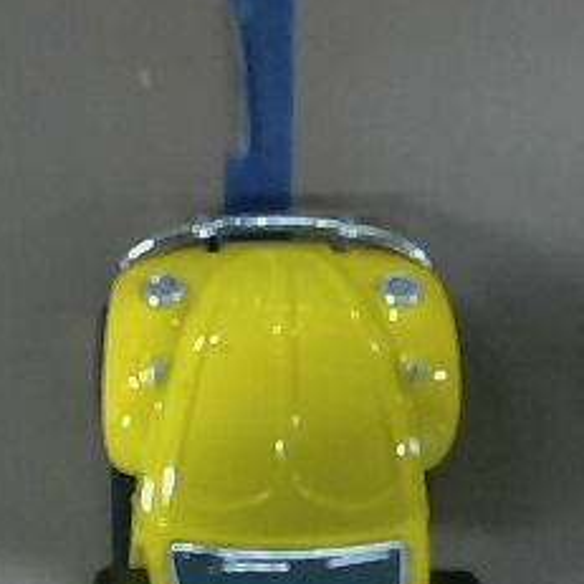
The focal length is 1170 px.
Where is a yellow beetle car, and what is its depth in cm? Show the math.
Position in the image: (279, 345)
Opposite edges: (130, 519), (425, 519)
Size in pixels = 425 - 130 = 295 px
True size: about 3.6 cm
Distance = focal length * true size / size in pixels = 1170 * 3.6 / 295 = 14.3 cm
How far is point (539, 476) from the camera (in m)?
0.172
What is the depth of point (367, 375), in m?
0.143
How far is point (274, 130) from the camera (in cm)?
16.1
